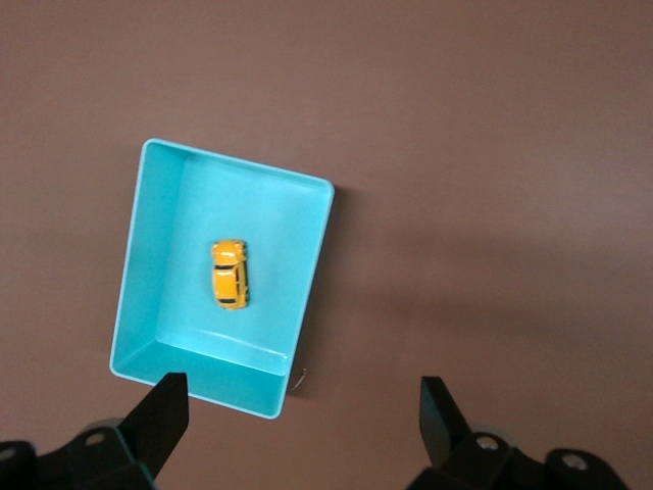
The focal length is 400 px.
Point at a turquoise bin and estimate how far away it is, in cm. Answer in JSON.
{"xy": [270, 219], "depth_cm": 58.1}
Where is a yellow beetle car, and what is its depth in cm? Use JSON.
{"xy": [230, 274], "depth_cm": 56.2}
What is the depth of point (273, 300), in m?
0.599
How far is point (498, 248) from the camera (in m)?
0.561
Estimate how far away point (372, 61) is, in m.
0.539
